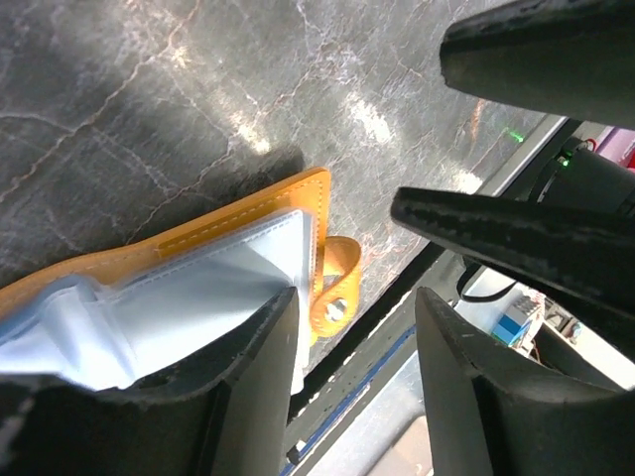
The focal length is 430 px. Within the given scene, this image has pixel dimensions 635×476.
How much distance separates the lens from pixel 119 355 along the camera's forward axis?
0.12m

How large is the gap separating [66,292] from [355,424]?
1.117 ft

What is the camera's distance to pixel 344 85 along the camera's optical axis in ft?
0.44

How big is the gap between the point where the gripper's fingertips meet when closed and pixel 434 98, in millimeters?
86

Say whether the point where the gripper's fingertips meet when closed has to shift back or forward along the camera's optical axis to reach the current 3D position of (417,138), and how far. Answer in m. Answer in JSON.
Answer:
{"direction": "forward", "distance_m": 0.032}

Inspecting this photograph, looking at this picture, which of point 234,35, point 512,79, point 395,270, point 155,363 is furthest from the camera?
point 395,270

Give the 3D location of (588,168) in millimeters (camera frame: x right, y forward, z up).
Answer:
(199, 294, 51)

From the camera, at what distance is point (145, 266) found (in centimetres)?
11.9

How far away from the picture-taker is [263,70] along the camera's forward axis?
0.369ft

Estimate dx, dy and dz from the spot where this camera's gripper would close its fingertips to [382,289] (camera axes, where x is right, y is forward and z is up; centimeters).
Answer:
(2.5, 10.4, -1.1)

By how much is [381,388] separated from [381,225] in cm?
22.1

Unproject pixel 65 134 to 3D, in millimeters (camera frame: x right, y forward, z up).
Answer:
(-50, 92, 21)

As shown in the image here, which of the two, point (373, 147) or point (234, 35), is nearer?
point (234, 35)

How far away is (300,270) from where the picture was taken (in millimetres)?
154

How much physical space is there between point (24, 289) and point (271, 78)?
0.251 ft

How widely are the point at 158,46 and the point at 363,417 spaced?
373 millimetres

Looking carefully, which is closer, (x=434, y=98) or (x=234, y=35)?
(x=234, y=35)

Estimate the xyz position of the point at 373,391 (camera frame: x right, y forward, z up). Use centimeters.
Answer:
(4.9, 36.5, -13.2)

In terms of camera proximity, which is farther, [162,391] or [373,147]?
[373,147]

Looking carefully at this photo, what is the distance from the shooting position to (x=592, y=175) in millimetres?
291

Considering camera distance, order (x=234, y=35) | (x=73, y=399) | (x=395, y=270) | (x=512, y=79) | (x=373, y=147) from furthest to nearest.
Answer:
1. (x=395, y=270)
2. (x=373, y=147)
3. (x=234, y=35)
4. (x=512, y=79)
5. (x=73, y=399)

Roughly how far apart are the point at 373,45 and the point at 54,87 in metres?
0.09

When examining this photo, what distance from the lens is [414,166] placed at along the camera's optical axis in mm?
193

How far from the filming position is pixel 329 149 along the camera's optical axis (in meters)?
0.15

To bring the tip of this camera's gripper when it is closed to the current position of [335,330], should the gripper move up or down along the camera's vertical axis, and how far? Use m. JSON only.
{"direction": "down", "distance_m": 0.021}

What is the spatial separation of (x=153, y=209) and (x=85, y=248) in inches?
0.70

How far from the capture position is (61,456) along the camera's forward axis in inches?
1.50
